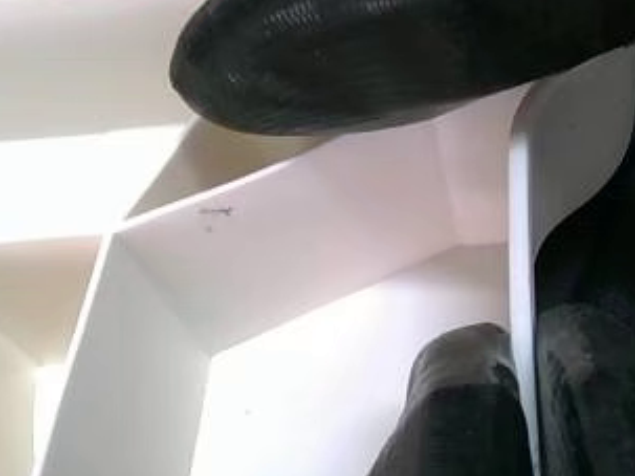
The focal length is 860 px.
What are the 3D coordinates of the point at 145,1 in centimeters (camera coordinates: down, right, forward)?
(-4.4, -3.1, 16.9)

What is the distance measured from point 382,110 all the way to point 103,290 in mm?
59

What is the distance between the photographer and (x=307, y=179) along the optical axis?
0.141 meters

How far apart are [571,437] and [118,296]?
0.093 m

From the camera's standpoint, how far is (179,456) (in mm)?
152

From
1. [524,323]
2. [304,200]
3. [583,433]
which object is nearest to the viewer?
[583,433]

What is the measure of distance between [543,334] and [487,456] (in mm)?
25

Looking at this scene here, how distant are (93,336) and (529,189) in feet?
0.229

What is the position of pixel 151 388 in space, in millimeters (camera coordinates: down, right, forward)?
(26, -27, 148)

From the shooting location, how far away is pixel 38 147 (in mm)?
207

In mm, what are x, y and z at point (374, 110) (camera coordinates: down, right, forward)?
(-15, 7, 105)

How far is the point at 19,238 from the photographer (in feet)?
0.497

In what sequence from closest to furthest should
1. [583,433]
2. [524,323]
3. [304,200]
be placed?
[583,433], [524,323], [304,200]

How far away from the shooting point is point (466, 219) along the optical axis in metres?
0.153

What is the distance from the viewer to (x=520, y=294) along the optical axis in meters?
0.095

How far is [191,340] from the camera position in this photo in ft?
0.536

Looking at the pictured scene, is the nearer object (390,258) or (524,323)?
(524,323)

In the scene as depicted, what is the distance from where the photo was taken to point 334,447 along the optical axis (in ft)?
0.484

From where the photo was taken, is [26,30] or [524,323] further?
[26,30]

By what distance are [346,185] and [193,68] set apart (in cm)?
3.8

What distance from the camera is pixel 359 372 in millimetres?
155
